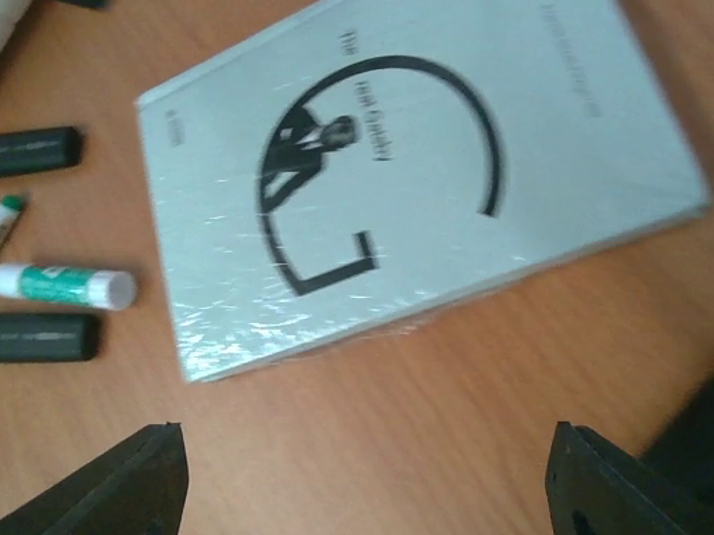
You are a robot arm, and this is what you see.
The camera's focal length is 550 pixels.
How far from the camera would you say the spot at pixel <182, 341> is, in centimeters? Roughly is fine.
24 centimeters.

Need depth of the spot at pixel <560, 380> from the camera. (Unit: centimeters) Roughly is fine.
20 centimeters.

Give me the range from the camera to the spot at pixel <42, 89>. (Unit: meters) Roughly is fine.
0.33 meters.

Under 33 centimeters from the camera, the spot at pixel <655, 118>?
Yes.

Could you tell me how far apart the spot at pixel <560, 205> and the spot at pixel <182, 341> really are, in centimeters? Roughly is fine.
17 centimeters.

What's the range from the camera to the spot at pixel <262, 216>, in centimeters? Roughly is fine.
24 centimeters.

